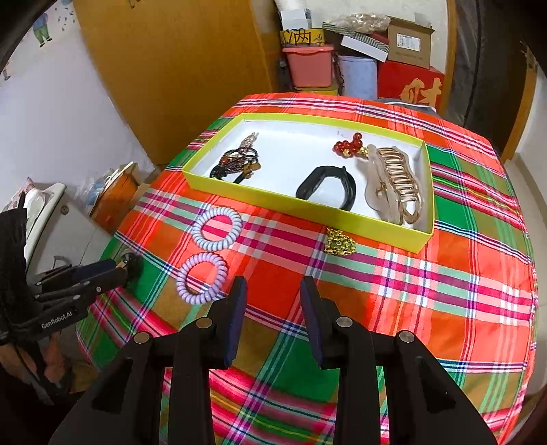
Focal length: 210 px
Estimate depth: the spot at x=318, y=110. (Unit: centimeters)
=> 33.0 centimetres
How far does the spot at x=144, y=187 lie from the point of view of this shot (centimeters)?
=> 78.7 centimetres
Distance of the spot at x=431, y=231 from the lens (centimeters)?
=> 13.7 centimetres
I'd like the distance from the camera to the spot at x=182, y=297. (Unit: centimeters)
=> 17.7 centimetres
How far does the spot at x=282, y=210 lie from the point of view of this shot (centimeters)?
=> 20.7 centimetres
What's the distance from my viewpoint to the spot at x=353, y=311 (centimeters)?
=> 14.9 centimetres
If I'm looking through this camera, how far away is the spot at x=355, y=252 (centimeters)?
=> 17.6 centimetres
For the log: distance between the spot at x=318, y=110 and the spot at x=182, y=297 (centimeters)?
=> 36.0 centimetres
